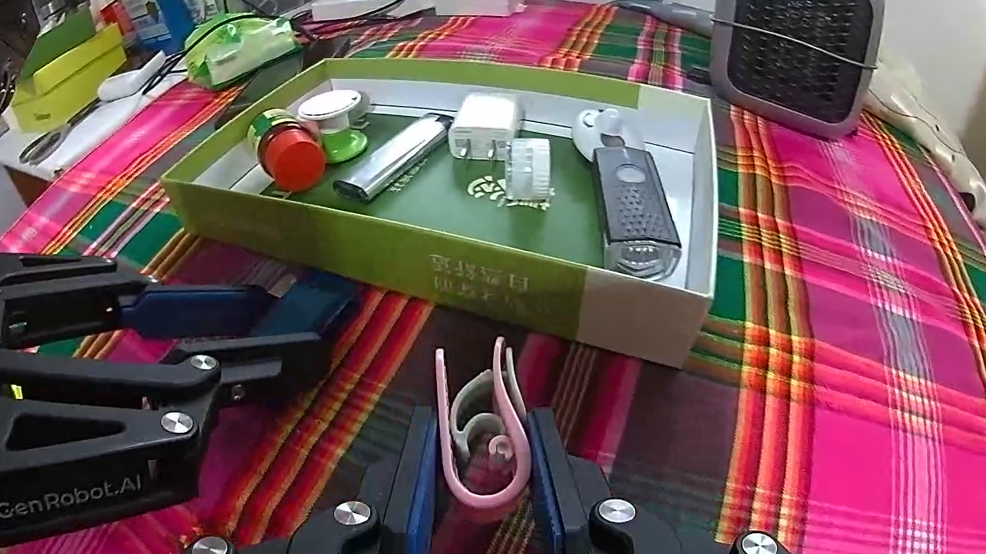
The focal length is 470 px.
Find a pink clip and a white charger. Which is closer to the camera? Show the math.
Pink clip: pixel (495, 506), depth ≈ 9.9 cm
White charger: pixel (487, 122), depth ≈ 21.8 cm
Depths: 9.9 < 21.8
Answer: pink clip
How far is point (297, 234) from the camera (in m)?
0.171
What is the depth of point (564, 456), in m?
0.096
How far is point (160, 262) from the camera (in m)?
0.202
